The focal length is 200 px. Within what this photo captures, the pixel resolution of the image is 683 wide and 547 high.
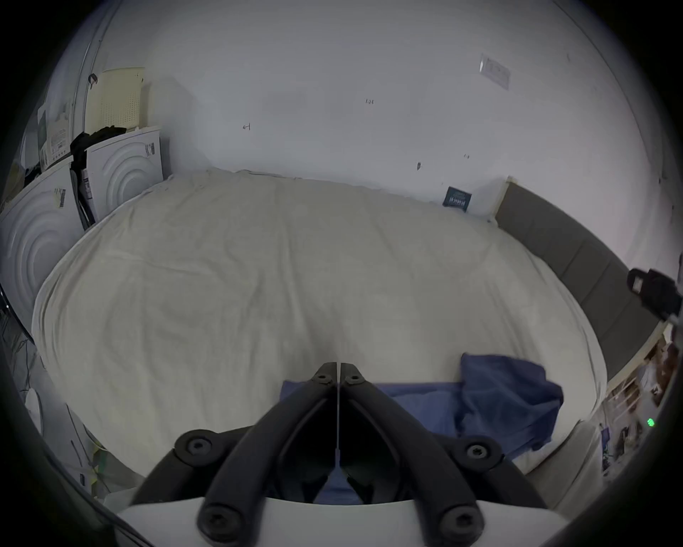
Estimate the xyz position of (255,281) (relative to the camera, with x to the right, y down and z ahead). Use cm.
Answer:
(-15.0, 1.2, 33.5)

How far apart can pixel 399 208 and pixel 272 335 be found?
27.94 inches

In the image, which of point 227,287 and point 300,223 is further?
point 300,223

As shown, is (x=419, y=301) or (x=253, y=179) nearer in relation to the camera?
(x=419, y=301)

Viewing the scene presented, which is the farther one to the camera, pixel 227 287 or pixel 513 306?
pixel 513 306

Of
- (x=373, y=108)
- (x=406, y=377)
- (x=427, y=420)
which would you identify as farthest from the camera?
(x=373, y=108)

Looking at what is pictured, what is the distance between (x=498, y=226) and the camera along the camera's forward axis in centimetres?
95.5

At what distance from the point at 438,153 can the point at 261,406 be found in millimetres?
1270

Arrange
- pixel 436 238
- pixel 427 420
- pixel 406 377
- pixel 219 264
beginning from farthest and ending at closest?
pixel 436 238, pixel 219 264, pixel 406 377, pixel 427 420

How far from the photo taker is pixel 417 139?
88.5cm

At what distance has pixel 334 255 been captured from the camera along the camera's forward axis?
42.9cm

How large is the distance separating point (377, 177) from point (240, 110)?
88.2 cm

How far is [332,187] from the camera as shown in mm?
865

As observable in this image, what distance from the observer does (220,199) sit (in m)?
0.581

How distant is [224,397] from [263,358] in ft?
0.242

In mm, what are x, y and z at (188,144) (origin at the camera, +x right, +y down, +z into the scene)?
(-987, -837, 870)

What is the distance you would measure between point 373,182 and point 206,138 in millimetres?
1065

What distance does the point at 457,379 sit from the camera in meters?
0.253

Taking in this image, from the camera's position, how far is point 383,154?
0.953 metres

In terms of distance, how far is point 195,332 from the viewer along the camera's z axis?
0.773ft

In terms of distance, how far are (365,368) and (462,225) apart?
0.799 m

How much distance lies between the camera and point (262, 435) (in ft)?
0.155

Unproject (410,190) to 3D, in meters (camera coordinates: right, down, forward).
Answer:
(0.399, -0.488, 1.068)
